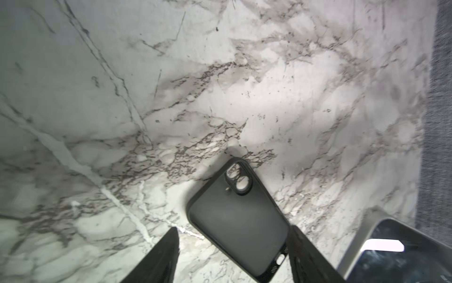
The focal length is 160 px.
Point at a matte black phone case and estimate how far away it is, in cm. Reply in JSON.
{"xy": [240, 219], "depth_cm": 17.5}
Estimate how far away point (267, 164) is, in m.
0.185
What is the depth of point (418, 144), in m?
0.433
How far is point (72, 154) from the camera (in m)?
0.105
